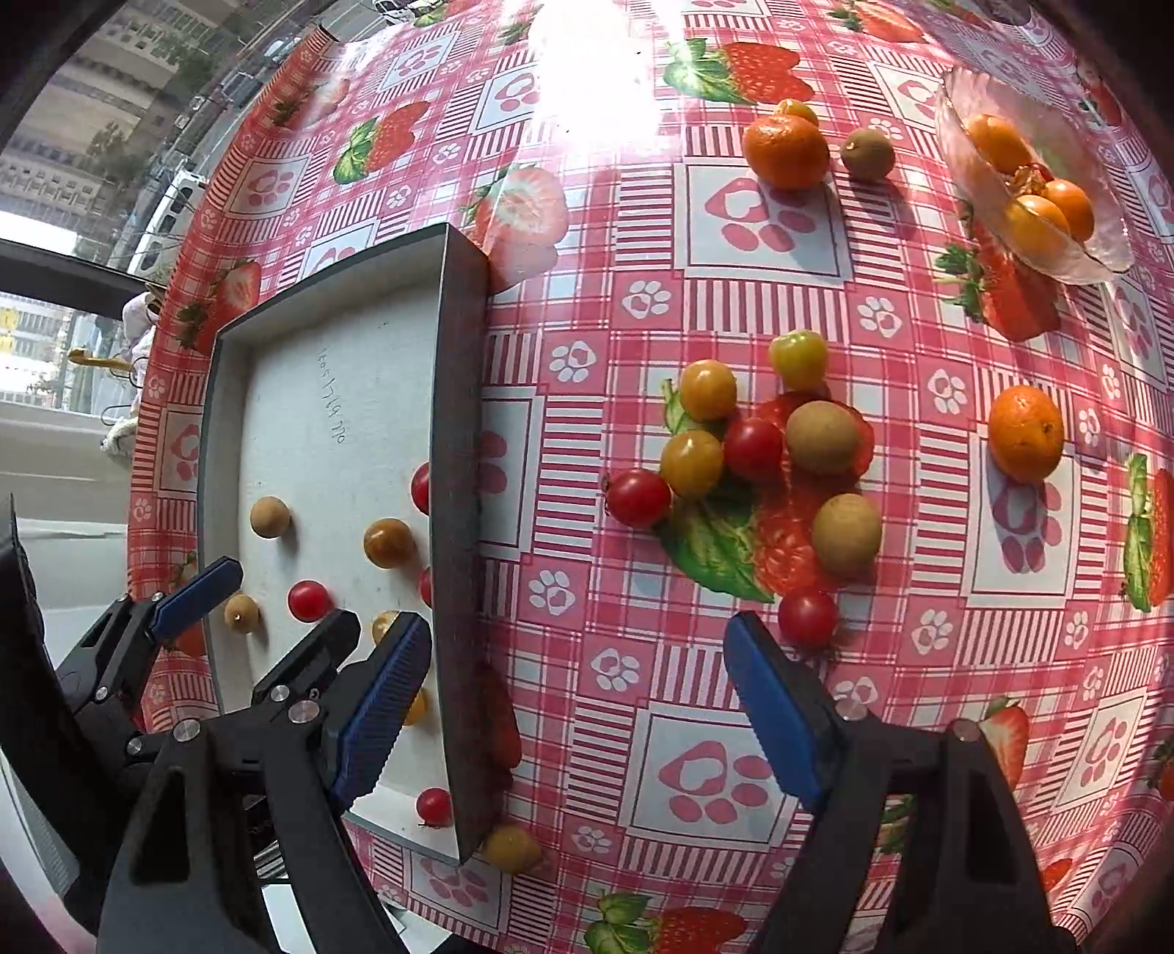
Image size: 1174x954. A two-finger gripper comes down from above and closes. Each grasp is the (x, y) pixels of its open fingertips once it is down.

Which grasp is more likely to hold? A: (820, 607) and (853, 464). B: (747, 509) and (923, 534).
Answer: B

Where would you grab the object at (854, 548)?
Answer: [[773, 528], [899, 541]]

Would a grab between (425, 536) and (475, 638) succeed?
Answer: No

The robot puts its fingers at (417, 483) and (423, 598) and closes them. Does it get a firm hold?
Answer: No

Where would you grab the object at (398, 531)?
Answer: [[376, 497], [421, 591]]

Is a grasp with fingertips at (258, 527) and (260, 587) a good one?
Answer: No

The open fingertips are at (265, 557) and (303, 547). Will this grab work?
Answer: No

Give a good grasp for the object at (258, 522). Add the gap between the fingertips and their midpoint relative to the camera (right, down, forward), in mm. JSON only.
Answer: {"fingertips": [[282, 484], [282, 550]], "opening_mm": 38, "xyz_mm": [-171, 9, 222]}

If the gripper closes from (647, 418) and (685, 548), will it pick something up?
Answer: Yes

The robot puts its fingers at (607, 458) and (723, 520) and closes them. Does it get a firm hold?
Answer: Yes

